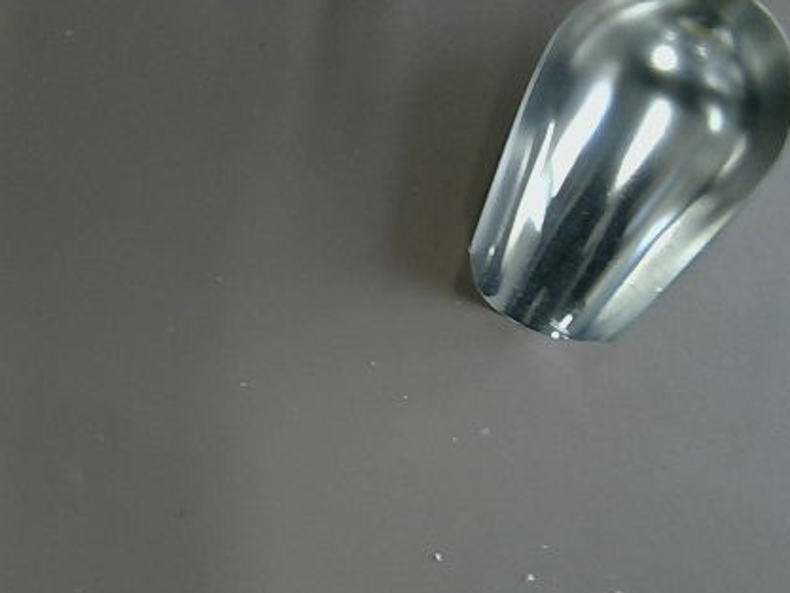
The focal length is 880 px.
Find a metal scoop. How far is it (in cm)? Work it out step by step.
Pixel: (656, 110)
Edge pixels: (574, 11), (789, 119)
Apparent size = sqrt((789 - 574)^2 + (119 - 11)^2) = 241 px
Actual size: about 9.2 cm
Distance = focal length * actual size / apparent size = 880 * 9.2 / 241 = 33.6 cm
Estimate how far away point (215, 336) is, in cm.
35.5
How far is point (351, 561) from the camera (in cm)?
35.7
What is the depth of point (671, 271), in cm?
34.5
